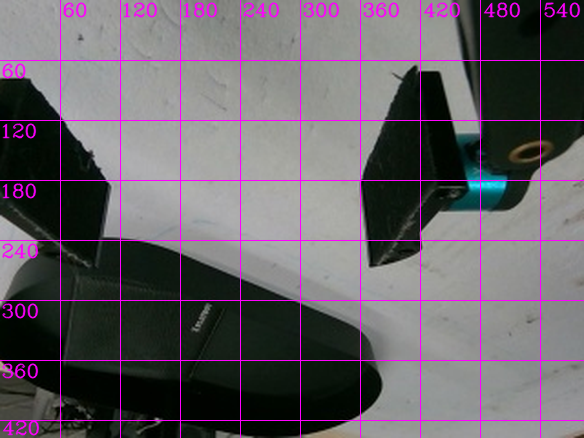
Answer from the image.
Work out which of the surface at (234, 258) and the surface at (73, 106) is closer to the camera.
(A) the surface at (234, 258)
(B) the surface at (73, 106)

B

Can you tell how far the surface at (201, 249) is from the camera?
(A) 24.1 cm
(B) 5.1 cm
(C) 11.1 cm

A

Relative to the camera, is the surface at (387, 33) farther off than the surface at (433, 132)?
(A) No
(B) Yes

B

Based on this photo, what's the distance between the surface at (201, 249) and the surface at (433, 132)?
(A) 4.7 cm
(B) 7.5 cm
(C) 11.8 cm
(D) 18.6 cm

D

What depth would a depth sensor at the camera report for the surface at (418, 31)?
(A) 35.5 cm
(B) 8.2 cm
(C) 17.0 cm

C

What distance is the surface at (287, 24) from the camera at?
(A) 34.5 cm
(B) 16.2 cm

B

